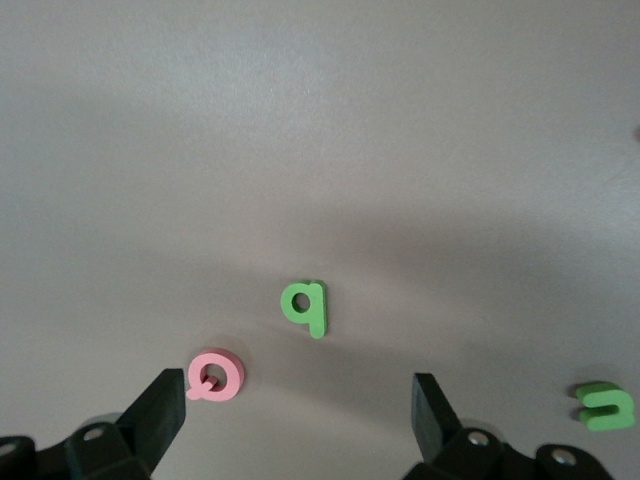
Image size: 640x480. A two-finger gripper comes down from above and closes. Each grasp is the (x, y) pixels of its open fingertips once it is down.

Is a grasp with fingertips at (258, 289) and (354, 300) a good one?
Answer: Yes

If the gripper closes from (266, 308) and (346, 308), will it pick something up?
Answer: Yes

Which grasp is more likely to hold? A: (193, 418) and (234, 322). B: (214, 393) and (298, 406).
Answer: A

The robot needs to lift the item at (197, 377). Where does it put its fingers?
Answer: [[179, 368], [261, 375]]

